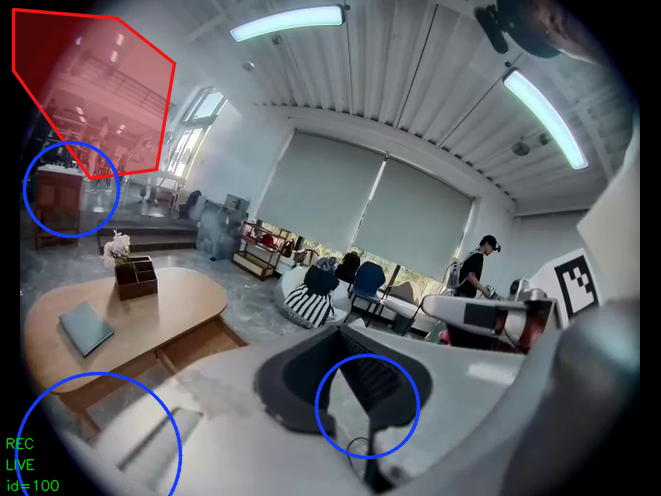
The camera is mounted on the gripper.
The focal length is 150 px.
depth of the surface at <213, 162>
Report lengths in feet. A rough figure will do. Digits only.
7

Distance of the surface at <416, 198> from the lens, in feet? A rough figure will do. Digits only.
7

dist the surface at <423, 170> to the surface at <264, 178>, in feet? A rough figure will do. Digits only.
9

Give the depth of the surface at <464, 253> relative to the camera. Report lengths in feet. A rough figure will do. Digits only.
6

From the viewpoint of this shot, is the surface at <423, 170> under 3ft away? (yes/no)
no

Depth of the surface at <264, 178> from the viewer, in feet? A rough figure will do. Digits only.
7

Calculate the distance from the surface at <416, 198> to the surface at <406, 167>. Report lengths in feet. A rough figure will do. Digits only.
2

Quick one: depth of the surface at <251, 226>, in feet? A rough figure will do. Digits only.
7

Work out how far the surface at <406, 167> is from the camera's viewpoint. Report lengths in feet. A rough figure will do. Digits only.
7

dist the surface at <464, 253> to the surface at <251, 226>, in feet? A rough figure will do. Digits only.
11

